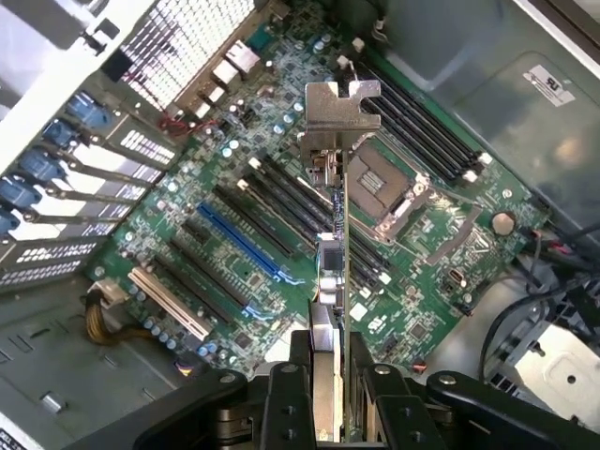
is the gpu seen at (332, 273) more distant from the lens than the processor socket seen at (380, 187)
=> No
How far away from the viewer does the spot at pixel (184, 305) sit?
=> 32.7 cm
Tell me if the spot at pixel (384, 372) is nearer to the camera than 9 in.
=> Yes
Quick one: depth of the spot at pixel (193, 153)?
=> 32.9 cm
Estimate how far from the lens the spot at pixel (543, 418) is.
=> 8.3 cm
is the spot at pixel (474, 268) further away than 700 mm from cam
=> No
